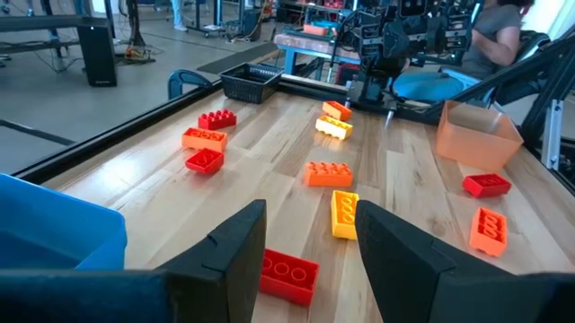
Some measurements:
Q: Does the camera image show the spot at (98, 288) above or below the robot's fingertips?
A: below
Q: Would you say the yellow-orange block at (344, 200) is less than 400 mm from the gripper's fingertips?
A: yep
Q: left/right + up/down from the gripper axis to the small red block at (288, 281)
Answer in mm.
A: 11 mm to the left / 132 mm down
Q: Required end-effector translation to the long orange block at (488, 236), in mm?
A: 219 mm to the right / 137 mm down / 189 mm forward
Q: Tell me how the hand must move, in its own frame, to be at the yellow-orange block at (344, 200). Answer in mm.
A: 57 mm to the right / 111 mm down / 228 mm forward
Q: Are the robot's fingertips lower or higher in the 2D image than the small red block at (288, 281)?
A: higher
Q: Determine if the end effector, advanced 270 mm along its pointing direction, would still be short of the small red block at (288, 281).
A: nope
